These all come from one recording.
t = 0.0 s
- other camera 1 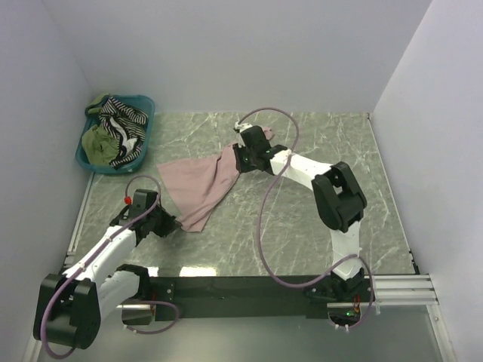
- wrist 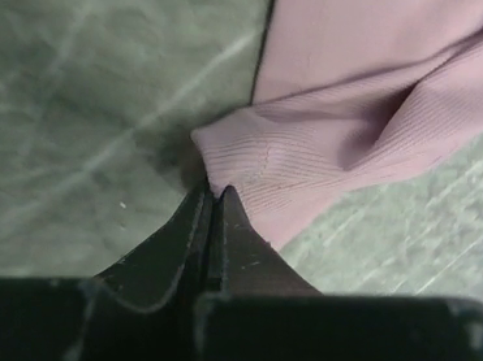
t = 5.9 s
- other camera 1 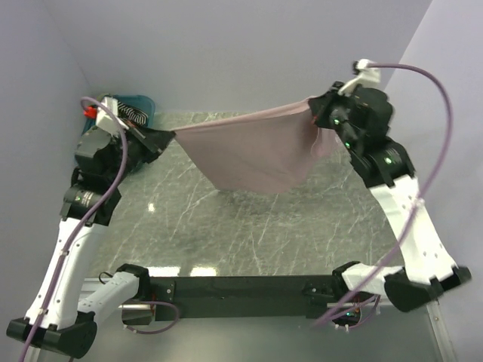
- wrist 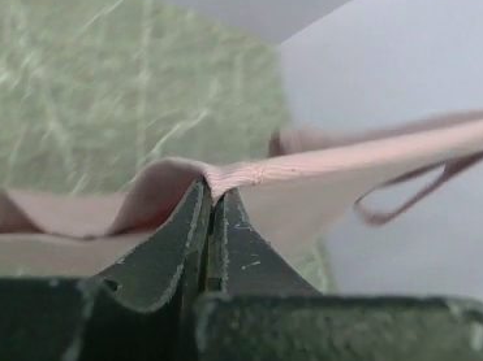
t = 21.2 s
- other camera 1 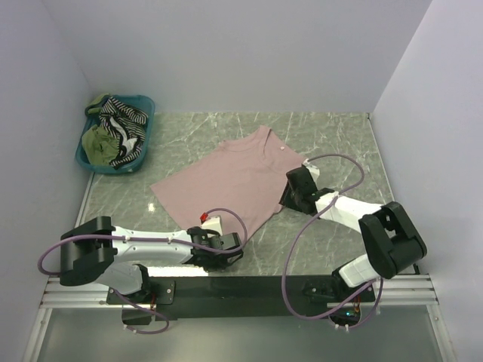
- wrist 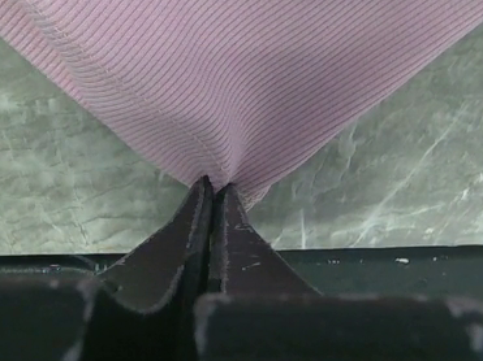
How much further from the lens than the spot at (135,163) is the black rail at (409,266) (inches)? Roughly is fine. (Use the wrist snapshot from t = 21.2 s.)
2
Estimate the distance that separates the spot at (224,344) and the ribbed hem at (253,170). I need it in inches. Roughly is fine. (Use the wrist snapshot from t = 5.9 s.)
5
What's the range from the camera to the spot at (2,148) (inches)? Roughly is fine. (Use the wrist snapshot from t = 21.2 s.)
5
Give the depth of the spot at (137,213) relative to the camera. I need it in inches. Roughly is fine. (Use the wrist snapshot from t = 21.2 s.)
6
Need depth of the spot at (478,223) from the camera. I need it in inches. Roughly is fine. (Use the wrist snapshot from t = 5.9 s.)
32
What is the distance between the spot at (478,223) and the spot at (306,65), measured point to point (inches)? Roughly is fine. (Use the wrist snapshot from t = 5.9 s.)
17
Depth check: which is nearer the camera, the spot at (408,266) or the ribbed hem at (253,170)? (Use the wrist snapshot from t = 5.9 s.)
ribbed hem at (253,170)
